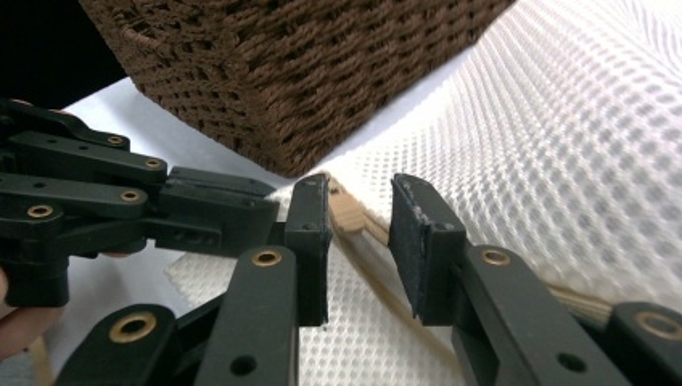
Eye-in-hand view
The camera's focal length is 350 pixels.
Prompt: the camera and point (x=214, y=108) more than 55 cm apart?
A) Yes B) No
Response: B

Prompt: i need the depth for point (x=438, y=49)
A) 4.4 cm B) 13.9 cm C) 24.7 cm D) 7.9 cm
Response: C

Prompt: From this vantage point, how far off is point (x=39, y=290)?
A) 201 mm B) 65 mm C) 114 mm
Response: C

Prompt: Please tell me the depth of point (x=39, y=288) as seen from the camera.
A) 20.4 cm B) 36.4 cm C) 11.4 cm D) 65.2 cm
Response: C

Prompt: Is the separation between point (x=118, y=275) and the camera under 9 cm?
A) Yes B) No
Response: B

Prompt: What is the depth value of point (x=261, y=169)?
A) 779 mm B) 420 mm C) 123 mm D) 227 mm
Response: D

